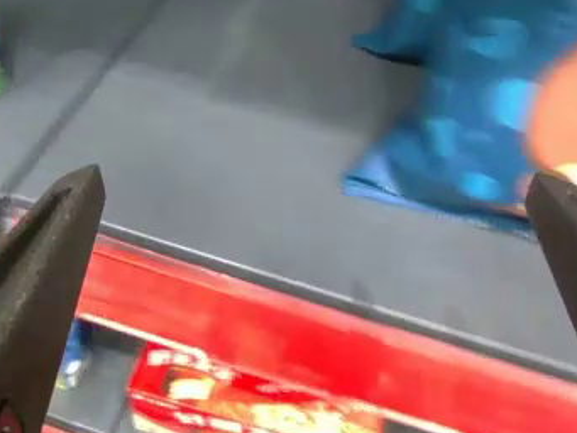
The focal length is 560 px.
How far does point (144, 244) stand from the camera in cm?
25.8

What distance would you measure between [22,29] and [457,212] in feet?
0.93

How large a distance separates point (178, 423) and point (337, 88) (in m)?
0.39

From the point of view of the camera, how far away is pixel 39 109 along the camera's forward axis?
11.77 inches

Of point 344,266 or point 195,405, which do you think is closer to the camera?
point 344,266

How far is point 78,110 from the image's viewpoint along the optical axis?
30.2 cm

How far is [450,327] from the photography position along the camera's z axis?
0.25 meters

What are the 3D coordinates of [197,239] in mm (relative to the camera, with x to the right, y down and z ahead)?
(-42, 11, 259)

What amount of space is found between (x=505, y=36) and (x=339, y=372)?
0.16 m

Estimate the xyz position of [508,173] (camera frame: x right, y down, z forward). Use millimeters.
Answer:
(96, -19, 241)

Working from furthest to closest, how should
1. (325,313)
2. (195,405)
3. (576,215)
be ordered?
(195,405) > (325,313) > (576,215)

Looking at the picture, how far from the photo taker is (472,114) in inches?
9.41

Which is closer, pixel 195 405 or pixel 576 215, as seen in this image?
pixel 576 215

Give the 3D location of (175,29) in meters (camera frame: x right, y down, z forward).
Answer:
(-0.074, -0.122, 0.359)

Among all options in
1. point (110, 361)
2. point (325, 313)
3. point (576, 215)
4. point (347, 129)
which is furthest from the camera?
point (110, 361)

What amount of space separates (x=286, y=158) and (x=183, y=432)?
0.40m

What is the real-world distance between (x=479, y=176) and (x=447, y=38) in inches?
2.60

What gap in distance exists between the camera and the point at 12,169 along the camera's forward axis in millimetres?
271

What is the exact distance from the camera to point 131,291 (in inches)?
9.91

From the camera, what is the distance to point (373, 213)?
0.28 meters

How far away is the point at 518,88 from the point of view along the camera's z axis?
0.23 meters

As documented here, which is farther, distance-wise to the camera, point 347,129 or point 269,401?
point 269,401

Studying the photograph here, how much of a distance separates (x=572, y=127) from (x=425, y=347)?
110 millimetres
